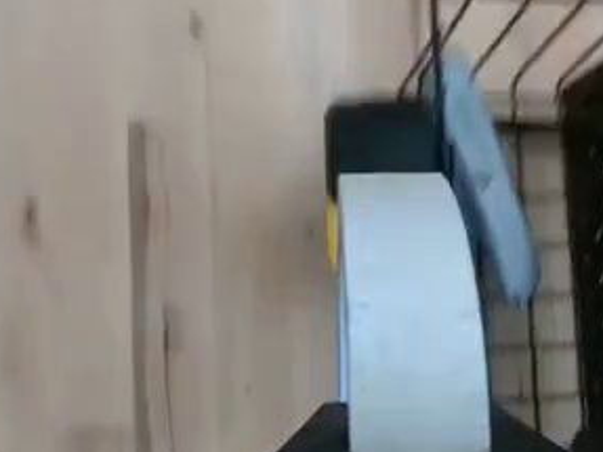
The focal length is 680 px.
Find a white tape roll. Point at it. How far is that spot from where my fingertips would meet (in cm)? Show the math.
Where the fingertips would meet: pixel (409, 423), depth ~ 10.9 cm
White tape roll: pixel (412, 337), depth ~ 9.7 cm
Forward = object depth - fingertip depth = 9.7 - 10.9 = -1.2 cm
Right of the fingertips ~ -0.1 cm
Down from the fingertips ~ -1.4 cm
Distance = sqrt(forward**2 + right**2 + down**2) = sqrt((-1.2)**2 + (-0.1)**2 + (-1.4)**2) = 1.8 cm
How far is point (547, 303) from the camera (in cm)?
41.9
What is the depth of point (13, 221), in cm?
35.3
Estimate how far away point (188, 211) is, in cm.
37.9
